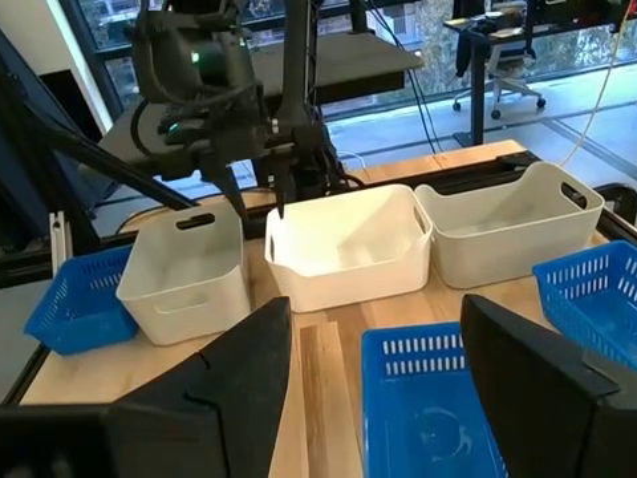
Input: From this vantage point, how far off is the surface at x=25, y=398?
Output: About 48.3 cm.
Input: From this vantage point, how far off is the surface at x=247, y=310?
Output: About 52.7 cm.
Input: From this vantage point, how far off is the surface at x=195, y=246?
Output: About 64.2 cm.
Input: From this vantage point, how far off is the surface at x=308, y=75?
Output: About 61.8 cm.
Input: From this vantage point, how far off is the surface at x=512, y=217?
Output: About 59.5 cm.
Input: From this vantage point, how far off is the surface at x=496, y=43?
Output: About 211.7 cm.
